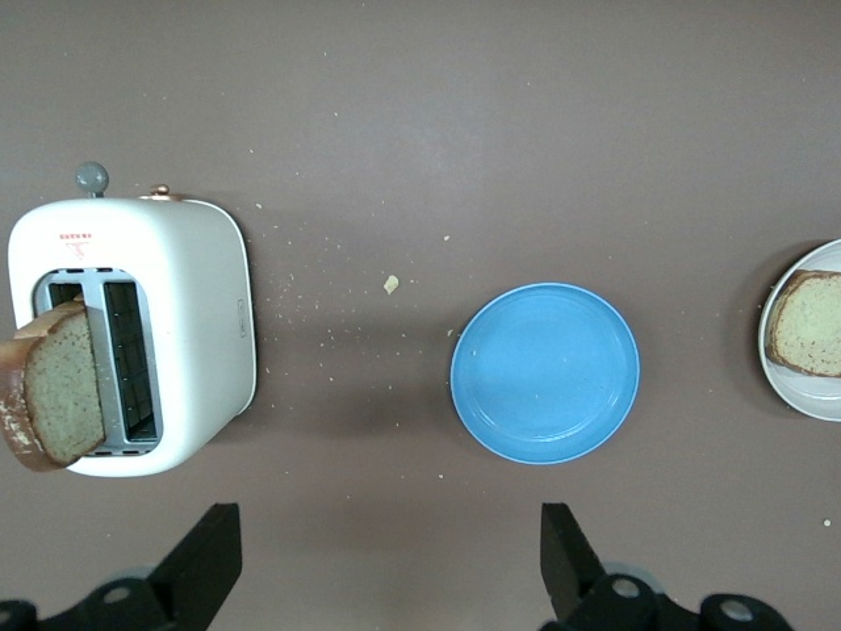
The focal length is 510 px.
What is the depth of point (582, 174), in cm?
51.9
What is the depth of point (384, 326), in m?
0.549
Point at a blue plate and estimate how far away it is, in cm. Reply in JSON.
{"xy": [544, 372], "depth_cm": 55.3}
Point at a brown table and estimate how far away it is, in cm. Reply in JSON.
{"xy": [421, 117], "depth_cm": 50.9}
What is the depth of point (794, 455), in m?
0.576
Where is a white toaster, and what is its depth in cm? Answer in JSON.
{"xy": [130, 337], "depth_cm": 41.4}
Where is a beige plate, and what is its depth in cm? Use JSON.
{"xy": [812, 393], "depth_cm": 55.0}
